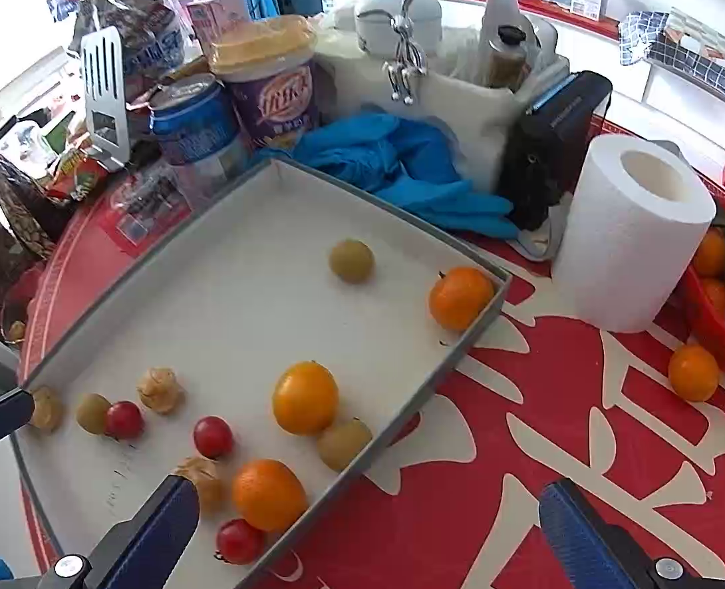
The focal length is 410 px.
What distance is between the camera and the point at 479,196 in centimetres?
24.8

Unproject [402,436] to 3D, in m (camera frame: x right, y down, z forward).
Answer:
(0.020, 0.068, 0.190)

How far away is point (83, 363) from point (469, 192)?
11.27 inches

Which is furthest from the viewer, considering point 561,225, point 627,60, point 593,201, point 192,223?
point 627,60

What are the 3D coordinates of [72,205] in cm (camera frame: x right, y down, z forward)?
(-31.8, -11.3, 36.8)

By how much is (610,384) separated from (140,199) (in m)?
0.370

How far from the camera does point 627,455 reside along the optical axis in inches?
6.58

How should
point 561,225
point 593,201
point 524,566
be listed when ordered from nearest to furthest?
1. point 524,566
2. point 593,201
3. point 561,225

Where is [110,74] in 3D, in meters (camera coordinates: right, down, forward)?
(-0.205, -0.193, 0.260)

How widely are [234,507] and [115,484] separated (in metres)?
0.083

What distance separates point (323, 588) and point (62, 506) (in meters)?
0.170

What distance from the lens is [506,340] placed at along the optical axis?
216mm

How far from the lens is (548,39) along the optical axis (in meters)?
0.231

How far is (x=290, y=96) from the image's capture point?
0.260 meters

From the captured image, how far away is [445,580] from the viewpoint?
5.77 inches

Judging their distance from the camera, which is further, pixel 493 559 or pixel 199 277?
pixel 199 277

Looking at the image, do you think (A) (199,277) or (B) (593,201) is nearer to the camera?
(B) (593,201)

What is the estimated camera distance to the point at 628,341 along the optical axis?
207mm

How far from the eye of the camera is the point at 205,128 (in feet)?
0.797

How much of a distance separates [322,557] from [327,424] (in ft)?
0.213

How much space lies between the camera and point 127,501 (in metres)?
0.182

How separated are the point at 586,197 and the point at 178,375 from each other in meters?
0.247

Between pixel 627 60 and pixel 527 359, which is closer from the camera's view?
pixel 527 359
